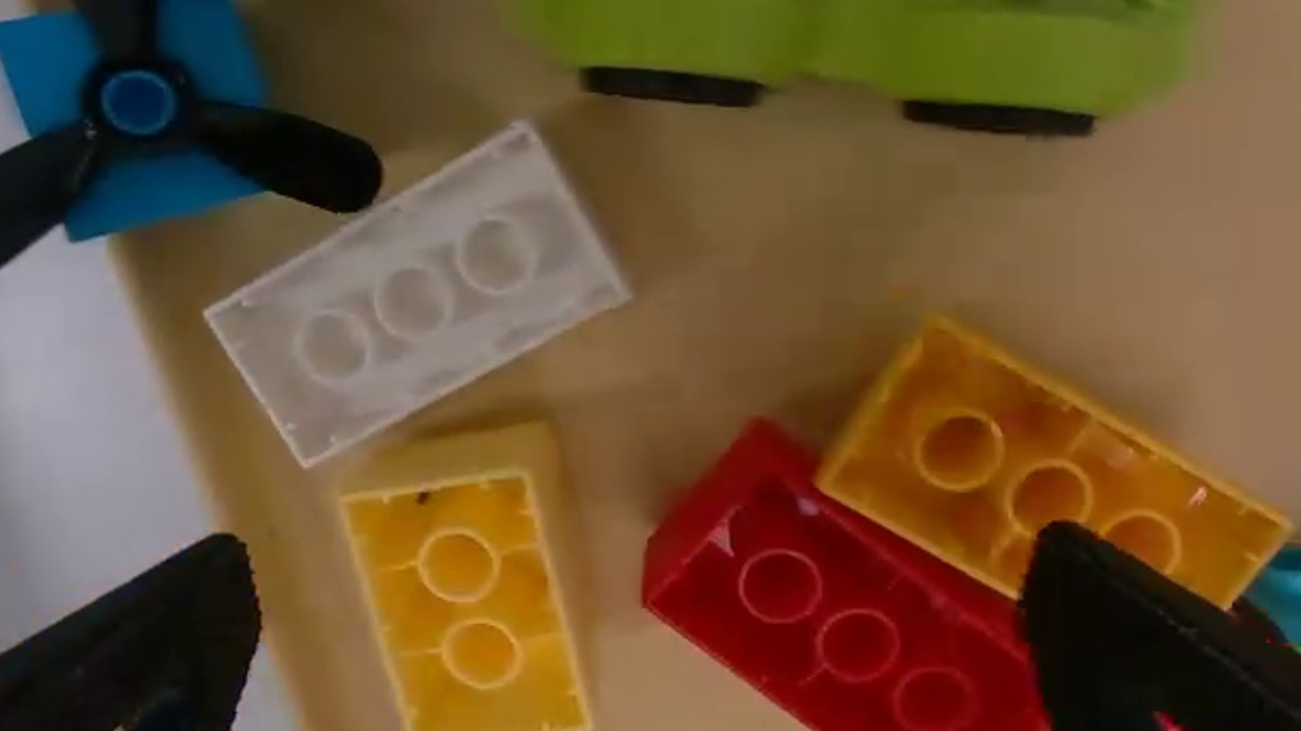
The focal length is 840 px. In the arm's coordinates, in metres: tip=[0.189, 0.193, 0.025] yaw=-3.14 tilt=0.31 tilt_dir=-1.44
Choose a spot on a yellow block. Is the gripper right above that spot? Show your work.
Yellow block: at (459, 585)
Going straight down, the gripper lands at: (648, 409)
Gap right in the picture ≈ -0.032 m
Gap up in the picture ≈ -0.026 m
Picture right, in the arm's axes = (cos(yaw), sin(yaw)) = (cos(-3.14), sin(-3.14)) = (-1.000, -0.002)
Picture up, in the arm's axes = (-sin(yaw), cos(yaw)) = (0.002, -1.000)
Move = gap right · picture right + gap up · picture up = -0.032 · (-1.000, -0.002) + (-0.026) · (0.002, -1.000) = (0.032, 0.026) m
Goal = tip + move = (0.189, 0.193) + (0.032, 0.026) = (0.221, 0.219) m
Distance to move = √(0.032² + 0.026²) = 0.041 m
Lined up (within 0.02 m)? 0.041 ≥ 0.02, so no
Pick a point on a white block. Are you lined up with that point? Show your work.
White block: at (420, 295)
Going straight down, the gripper lands at: (648, 409)
Gap right in the picture ≈ -0.040 m
Gap up in the picture ≈ 0.023 m
Picture right, in the arm's axes = (cos(yaw), sin(yaw)) = (cos(-3.14), sin(-3.14)) = (-1.000, -0.002)
Picture up, in the arm's axes = (-sin(yaw), cos(yaw)) = (0.002, -1.000)
Move = gap right · picture right + gap up · picture up = -0.040 · (-1.000, -0.002) + 0.023 · (0.002, -1.000) = (0.040, -0.023) m
Goal = tip + move = (0.189, 0.193) + (0.040, -0.023) = (0.229, 0.170) m
Distance to move = √(0.040² + (-0.023)²) = 0.046 m
Lined up (within 0.02 m)? 0.046 ≥ 0.02, so no
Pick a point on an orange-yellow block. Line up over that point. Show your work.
Orange-yellow block: at (1056, 467)
Going straight down, the gripper lands at: (648, 409)
Gap right in the picture ≈ 0.065 m
Gap up in the picture ≈ -0.003 m
Picture right, in the arm's axes = (cos(yaw), sin(yaw)) = (cos(-3.14), sin(-3.14)) = (-1.000, -0.002)
Picture up, in the arm's axes = (-sin(yaw), cos(yaw)) = (0.002, -1.000)
Move = gap right · picture right + gap up · picture up = 0.065 · (-1.000, -0.002) + (-0.003) · (0.002, -1.000) = (-0.065, 0.003) m
Goal = tip + move = (0.189, 0.193) + (-0.065, 0.003) = (0.124, 0.196) m
Distance to move = √((-0.065)² + 0.003²) = 0.065 m
Lined up before moving (within 0.02 m)? 0.065 ≥ 0.02, so no
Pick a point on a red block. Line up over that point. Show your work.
Red block: at (852, 622)
Going straight down, the gripper lands at: (648, 409)
Gap right in the picture ≈ 0.034 m
Gap up in the picture ≈ -0.030 m
Picture right, in the arm's axes = (cos(yaw), sin(yaw)) = (cos(-3.14), sin(-3.14)) = (-1.000, -0.002)
Picture up, in the arm's axes = (-sin(yaw), cos(yaw)) = (0.002, -1.000)
Move = gap right · picture right + gap up · picture up = 0.034 · (-1.000, -0.002) + (-0.030) · (0.002, -1.000) = (-0.034, 0.030) m
Goal = tip + move = (0.189, 0.193) + (-0.034, 0.030) = (0.155, 0.223) m
Distance to move = √((-0.034)² + 0.030²) = 0.045 m
Lined up before moving (within 0.02 m)? 0.045 ≥ 0.02, so no
